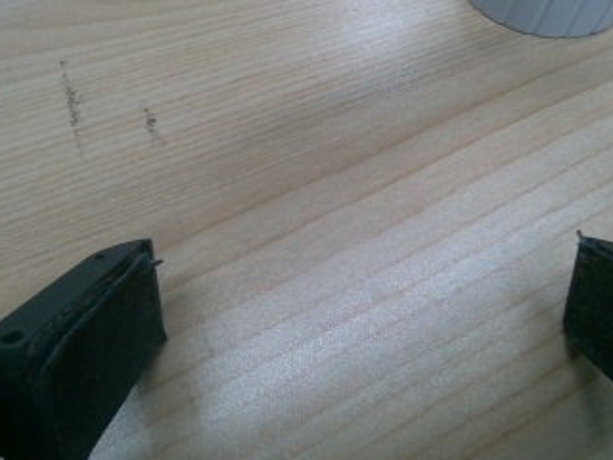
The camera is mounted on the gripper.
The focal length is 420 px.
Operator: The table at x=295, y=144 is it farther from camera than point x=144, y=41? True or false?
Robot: false
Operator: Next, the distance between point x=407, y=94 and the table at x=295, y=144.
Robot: ~3.8 centimeters
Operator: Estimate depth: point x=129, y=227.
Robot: ~10.8 centimeters
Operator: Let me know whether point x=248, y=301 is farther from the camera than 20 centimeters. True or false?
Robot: false
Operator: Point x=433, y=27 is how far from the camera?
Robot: ~13.8 centimeters
